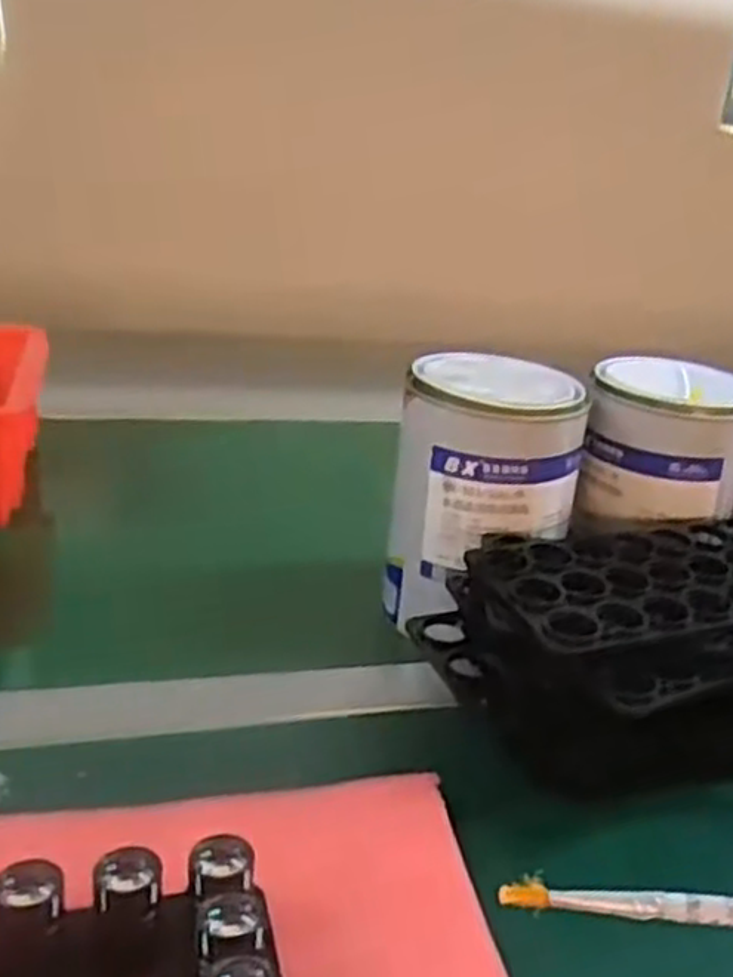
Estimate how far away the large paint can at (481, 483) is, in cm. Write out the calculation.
Opposite edges: (436, 352), (403, 631)
True size ≈ 16.5 cm
Apparent size = √((436 − 403)² + (631 − 352)²) = 281 px
Focal length ≈ 1000 px
Distance from the camera = focal length × true size / apparent size = 1000 × 16.5 / 281 = 58.7 cm
